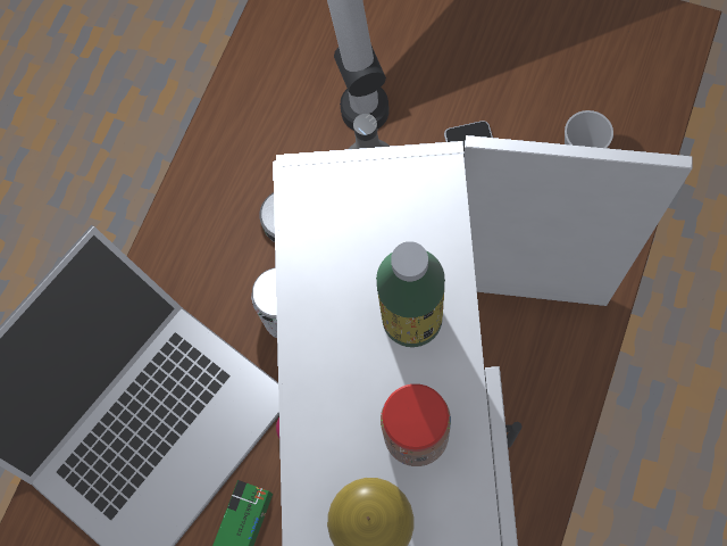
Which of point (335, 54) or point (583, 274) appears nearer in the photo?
point (583, 274)

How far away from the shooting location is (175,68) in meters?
2.34

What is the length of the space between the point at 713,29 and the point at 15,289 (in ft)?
5.14

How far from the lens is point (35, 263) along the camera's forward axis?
219.5 centimetres

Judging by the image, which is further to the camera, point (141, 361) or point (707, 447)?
point (707, 447)

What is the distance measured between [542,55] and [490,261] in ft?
1.47

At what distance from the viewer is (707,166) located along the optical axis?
85.49 inches

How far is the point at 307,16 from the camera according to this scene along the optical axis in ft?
5.30

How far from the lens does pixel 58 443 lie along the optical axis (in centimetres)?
138.5

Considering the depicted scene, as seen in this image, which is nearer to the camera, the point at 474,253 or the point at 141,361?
the point at 474,253

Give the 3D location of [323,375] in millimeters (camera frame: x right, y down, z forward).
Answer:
(-39, 99, 919)

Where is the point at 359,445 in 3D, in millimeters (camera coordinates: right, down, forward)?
(-4, 162, 895)

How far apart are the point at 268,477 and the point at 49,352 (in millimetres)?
356

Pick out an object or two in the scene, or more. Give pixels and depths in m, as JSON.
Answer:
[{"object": "cup", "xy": [588, 130], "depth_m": 1.471}, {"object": "bottle", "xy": [411, 295], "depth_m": 0.794}, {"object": "laptop", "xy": [123, 399], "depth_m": 1.408}, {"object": "jar", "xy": [416, 424], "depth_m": 0.800}]

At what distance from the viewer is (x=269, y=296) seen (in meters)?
1.33

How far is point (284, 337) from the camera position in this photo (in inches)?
36.75

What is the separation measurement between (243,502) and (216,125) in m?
0.61

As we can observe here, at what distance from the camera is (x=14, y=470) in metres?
1.35
